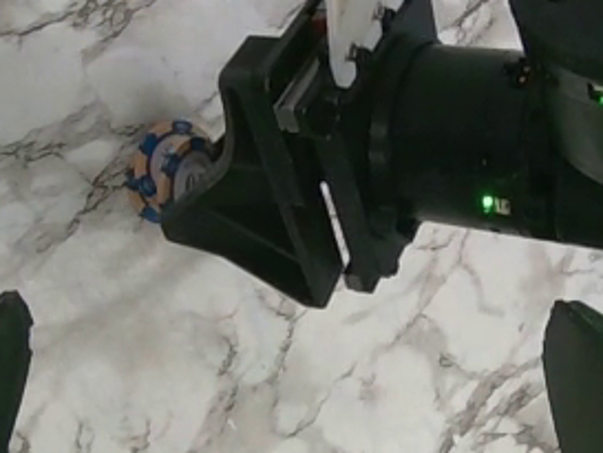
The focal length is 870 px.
### Distance from camera: which is greater, pixel 297,146 or pixel 102,175?
Pixel 102,175

### What's the depth of pixel 173,288 in this frame? No need to be exact. Say it as you would aloud.
Thirty-nine centimetres

### At what distance from the camera does pixel 20,363 appear? No need to be exact. Say it as you would aloud.
Fifteen centimetres

### Camera distance of pixel 456,118? No need to be exact. Say it as you would aloud.
Twenty-five centimetres

### I want to know how far pixel 20,363 is from pixel 76,182. No need to be exact. Say it as you would aloud.
Twenty-two centimetres

### From where this photo was taken, how far away is pixel 425,40? No need to be exact. Say it as you would aloud.
Twenty-eight centimetres

### Estimate the real-world distance between pixel 173,288 and pixel 102,175. No need to be exact. Say it as you would aloud.
Six centimetres

### If I'm looking through this camera, how far away is pixel 76,182? No need to be exact. Say it as you would aloud.
Thirty-six centimetres

